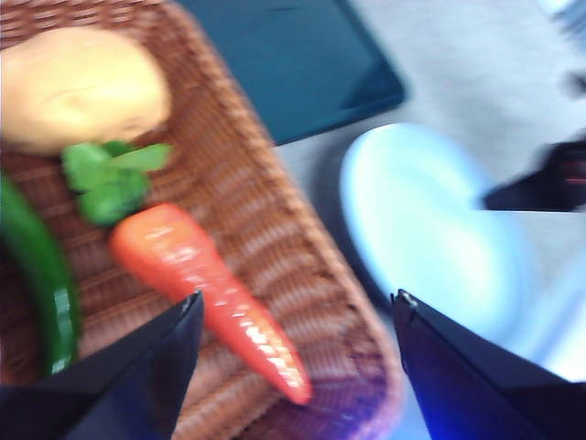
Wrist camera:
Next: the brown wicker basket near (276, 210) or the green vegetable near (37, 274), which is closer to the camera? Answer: The green vegetable.
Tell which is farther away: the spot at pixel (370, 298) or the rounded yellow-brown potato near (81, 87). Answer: The spot at pixel (370, 298).
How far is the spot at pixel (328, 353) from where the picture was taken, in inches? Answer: 3.6 inches.
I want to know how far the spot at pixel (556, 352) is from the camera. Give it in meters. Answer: 0.388 meters.
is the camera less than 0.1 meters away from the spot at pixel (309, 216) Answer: No.
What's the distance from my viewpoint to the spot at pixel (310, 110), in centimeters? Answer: 37.1 centimeters.
